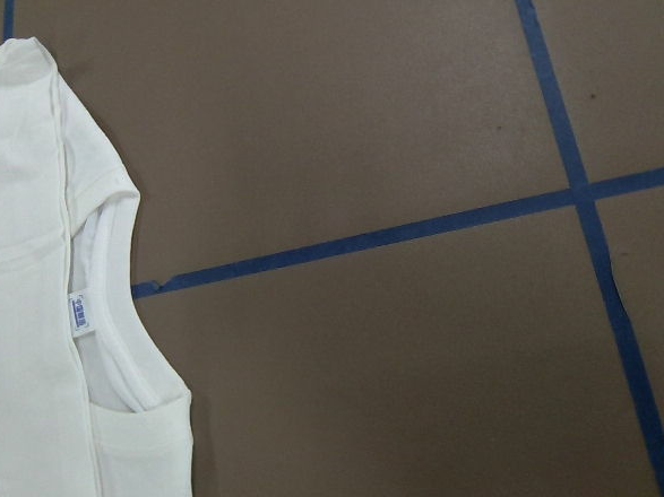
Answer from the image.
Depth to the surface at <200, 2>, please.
Roughly 40.1 centimetres from the viewpoint.

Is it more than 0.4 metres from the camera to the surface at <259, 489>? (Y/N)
N

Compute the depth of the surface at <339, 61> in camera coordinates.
Around 35.6 centimetres.

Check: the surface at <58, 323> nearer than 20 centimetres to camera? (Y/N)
N

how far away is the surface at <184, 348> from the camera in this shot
Its depth is about 32.9 centimetres.

